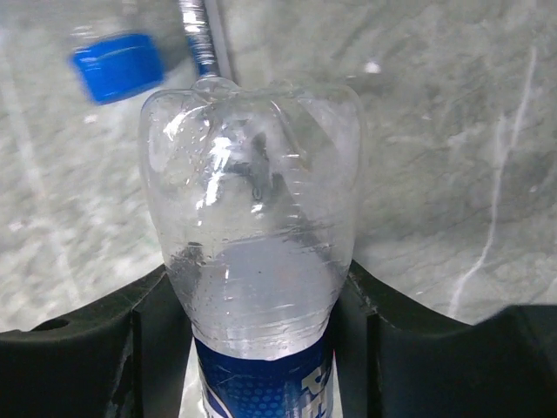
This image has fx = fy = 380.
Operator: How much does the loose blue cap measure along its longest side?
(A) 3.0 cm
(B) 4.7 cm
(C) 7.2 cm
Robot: A
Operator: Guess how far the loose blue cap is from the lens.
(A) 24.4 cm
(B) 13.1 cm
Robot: B
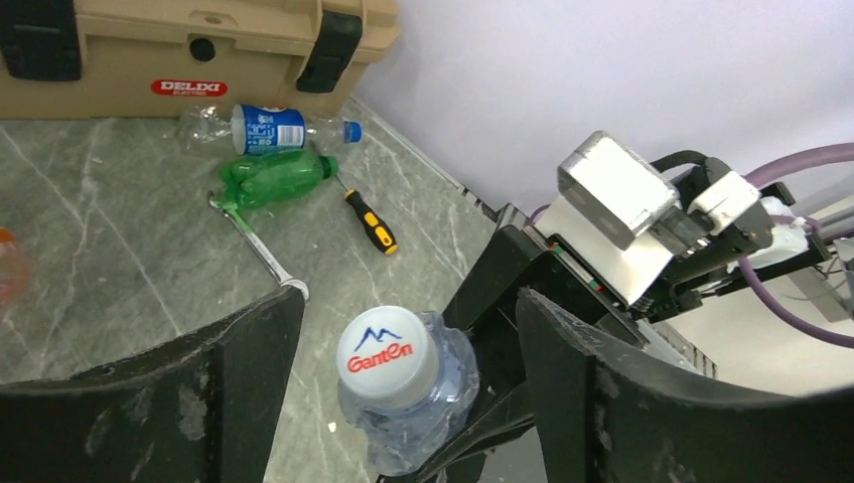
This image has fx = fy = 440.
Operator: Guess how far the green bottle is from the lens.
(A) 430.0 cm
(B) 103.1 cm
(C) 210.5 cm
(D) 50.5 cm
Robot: D
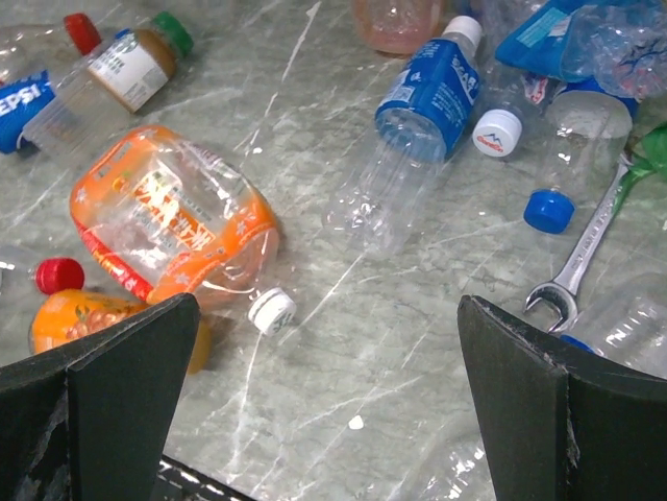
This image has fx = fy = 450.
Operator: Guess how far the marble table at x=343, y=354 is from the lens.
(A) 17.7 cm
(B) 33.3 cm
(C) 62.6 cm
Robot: B
